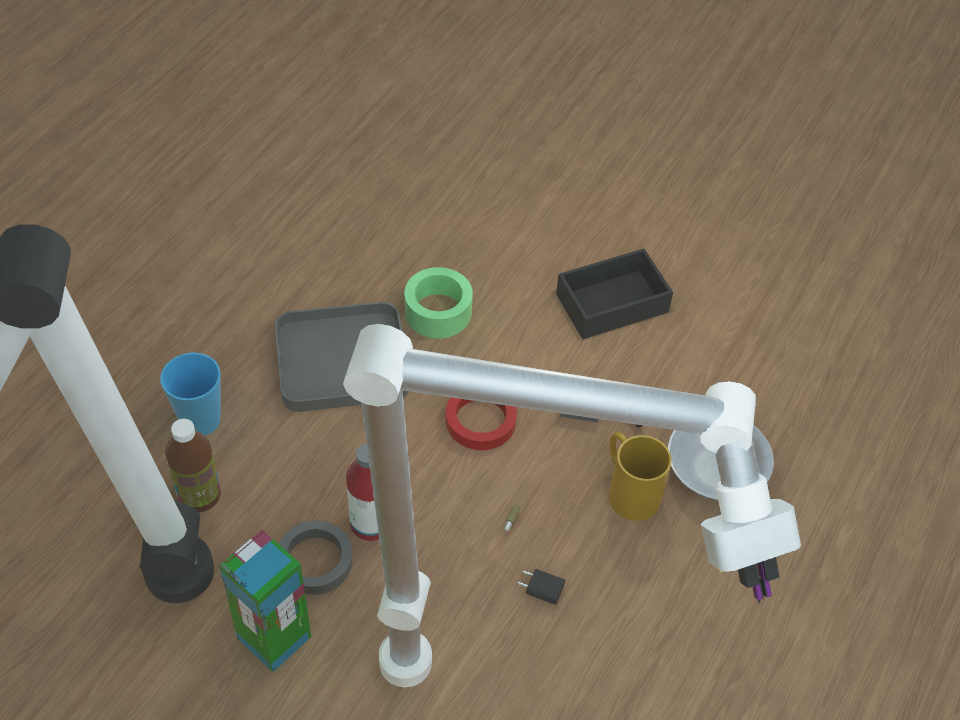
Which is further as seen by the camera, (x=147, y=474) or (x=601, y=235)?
(x=601, y=235)

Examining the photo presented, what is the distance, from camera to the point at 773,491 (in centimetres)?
196.2

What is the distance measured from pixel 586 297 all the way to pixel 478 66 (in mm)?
594

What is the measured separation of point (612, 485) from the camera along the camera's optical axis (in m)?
1.911

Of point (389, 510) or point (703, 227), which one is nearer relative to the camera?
point (389, 510)

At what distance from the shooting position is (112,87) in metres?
2.447

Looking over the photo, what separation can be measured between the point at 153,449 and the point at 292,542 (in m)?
0.274

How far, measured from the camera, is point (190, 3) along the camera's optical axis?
2.602 metres

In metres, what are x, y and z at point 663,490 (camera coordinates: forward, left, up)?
(1.896, -0.261, -0.185)

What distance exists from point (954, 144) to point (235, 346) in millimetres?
1345

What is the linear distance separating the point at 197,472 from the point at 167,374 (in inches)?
7.13

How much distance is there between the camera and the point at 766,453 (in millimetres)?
1966

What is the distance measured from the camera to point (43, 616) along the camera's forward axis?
180.1 centimetres

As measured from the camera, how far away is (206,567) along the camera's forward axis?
181.5 cm

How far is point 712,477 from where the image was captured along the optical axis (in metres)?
1.969

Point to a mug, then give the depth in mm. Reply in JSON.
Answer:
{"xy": [639, 463], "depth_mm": 1937}

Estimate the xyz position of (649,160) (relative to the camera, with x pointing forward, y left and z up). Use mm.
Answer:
(2379, -302, 356)

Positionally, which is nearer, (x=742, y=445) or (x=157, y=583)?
(x=742, y=445)

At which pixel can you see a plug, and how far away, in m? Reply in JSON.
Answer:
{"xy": [544, 586], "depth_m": 1.833}
